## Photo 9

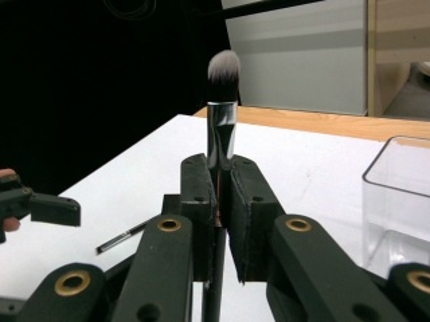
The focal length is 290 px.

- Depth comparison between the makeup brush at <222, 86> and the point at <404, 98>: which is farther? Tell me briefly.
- the point at <404, 98>
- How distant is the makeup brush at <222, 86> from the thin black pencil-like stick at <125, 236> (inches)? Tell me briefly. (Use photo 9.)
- Approximately 12.4 inches.
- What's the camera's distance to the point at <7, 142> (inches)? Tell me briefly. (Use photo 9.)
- Somewhere near 41.0 inches.
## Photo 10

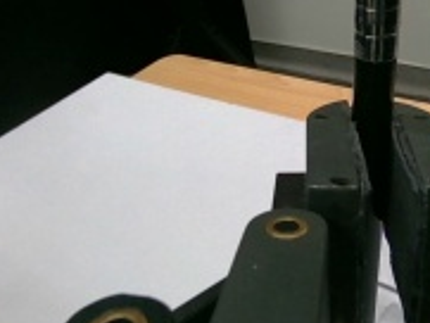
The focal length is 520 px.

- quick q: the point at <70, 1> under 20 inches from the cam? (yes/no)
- no
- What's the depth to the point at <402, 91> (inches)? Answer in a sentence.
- Its depth is about 60.5 inches.
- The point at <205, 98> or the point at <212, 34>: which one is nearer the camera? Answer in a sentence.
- That's the point at <205, 98>.
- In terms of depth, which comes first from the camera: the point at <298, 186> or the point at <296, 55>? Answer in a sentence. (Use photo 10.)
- Pretty sure it's the point at <298, 186>.
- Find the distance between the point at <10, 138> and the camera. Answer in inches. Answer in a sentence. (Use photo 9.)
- I'd estimate 41.1 inches.
